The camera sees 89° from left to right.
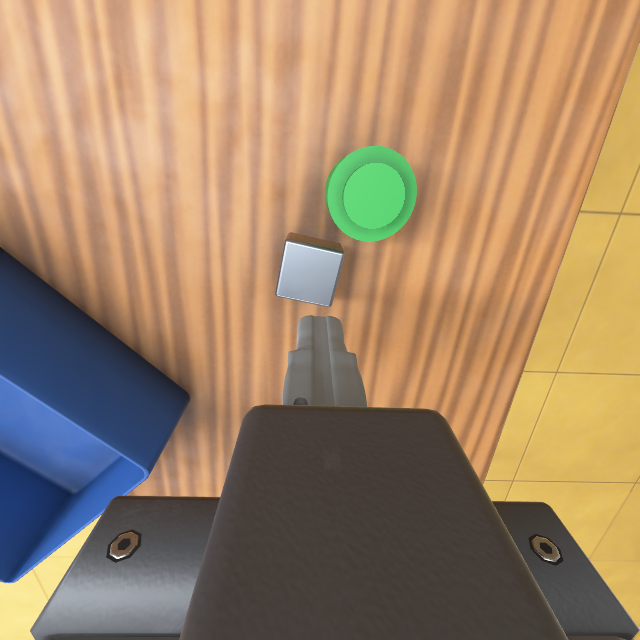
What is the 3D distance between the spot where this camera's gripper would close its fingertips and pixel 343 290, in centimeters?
13.9

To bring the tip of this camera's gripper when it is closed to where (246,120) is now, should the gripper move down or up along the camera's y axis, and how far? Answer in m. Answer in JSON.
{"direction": "up", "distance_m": 0.157}

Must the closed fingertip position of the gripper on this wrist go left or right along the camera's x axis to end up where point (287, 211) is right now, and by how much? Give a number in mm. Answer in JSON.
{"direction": "left", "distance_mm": 27}

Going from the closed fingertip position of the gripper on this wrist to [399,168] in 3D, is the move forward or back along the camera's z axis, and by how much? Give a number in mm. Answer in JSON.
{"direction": "forward", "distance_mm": 42}

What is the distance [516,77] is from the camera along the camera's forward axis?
238 millimetres

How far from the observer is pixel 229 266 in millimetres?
290

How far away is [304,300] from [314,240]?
0.050m

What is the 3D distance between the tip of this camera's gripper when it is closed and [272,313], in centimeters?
14.8

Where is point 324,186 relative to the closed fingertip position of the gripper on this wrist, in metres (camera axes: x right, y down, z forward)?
(0.004, -0.115, 0.096)

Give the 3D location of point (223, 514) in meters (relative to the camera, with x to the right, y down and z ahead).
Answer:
(-0.010, 0.020, 0.033)

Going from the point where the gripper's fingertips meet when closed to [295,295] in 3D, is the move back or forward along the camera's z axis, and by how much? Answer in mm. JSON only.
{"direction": "forward", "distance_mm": 94}

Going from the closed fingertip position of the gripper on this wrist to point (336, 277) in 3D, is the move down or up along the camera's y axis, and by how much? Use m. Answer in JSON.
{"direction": "up", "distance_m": 0.039}

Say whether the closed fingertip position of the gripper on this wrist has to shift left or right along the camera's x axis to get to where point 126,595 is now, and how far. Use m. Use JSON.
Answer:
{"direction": "left", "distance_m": 0.026}

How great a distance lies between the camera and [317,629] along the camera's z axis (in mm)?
25

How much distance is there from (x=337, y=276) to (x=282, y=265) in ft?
0.145

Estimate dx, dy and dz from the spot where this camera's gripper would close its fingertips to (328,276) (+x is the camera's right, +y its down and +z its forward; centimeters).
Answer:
(0.7, -4.0, 8.8)

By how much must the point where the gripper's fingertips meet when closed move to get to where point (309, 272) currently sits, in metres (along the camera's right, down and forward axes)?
(-0.008, -0.043, 0.086)

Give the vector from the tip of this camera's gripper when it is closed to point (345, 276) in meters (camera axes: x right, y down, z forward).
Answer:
(0.024, -0.045, 0.128)

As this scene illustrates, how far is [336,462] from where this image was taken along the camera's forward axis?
1.56 inches

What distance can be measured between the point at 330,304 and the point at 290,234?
66 mm
